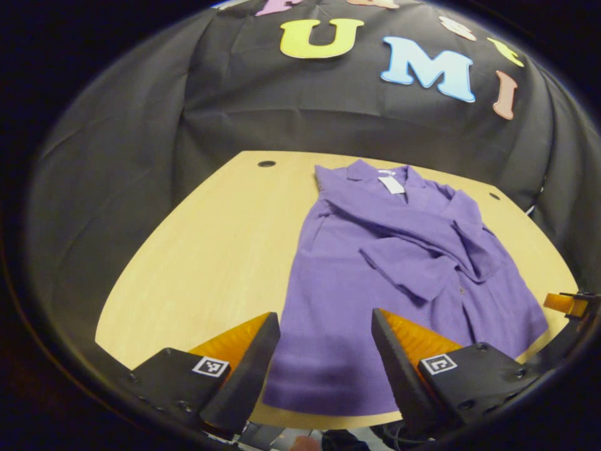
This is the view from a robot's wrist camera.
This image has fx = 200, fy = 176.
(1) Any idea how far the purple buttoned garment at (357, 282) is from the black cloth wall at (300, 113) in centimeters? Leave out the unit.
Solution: 72.5
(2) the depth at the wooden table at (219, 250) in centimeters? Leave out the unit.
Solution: 30.2
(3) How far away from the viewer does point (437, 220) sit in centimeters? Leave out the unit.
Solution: 30.6
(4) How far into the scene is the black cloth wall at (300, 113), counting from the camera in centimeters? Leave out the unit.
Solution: 67.0
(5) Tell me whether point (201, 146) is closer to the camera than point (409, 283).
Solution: No.
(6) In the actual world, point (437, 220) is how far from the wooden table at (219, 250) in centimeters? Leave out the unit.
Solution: 38.6
